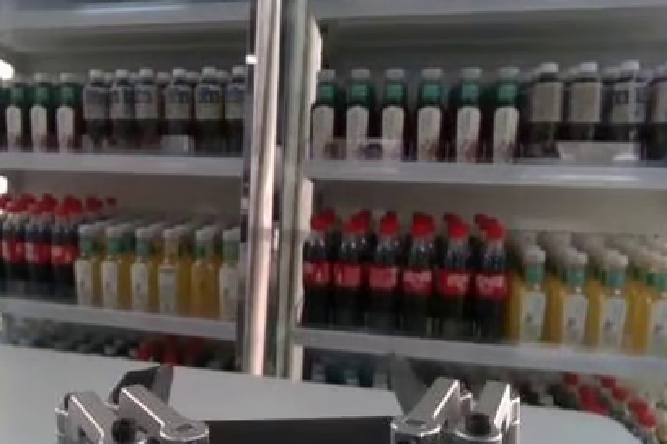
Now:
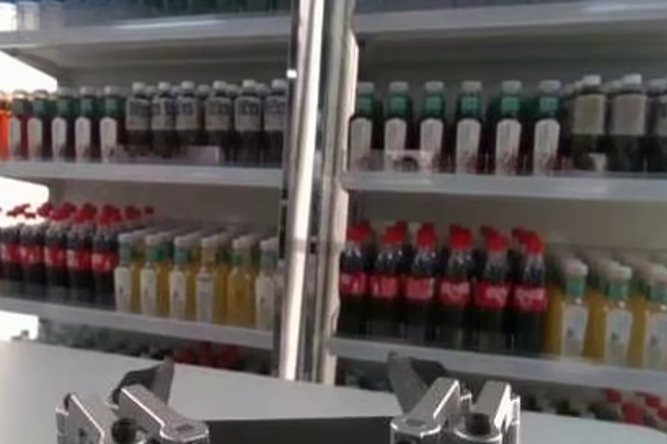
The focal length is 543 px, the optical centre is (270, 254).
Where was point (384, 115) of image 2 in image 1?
[345, 102]
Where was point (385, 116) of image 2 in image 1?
[347, 104]
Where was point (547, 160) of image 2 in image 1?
[506, 148]
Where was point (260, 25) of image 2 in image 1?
[219, 10]
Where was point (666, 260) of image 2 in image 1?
[620, 245]
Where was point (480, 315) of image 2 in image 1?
[442, 303]
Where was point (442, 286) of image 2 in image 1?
[405, 274]
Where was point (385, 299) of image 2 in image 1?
[349, 288]
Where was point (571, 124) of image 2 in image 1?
[530, 112]
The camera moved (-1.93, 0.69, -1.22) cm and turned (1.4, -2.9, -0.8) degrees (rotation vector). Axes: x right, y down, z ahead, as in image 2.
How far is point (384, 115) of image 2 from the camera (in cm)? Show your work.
Same point in image 1: (345, 102)
Lens distortion: small
Corrected for the turn = (345, 102) rotated by (-1.4, 2.9, 0.8) degrees = (375, 116)
Parallax in x = 375 − 384 = -9 px, too small to triangulate
Estimated depth ≈ 115.8 cm
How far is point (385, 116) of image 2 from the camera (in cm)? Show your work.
Same point in image 1: (347, 104)
Lens distortion: small
Corrected for the turn = (347, 104) rotated by (-1.4, 2.9, 0.8) degrees = (377, 118)
Parallax in x = 377 − 385 = -8 px, too small to triangulate
Estimated depth ≈ 115.4 cm
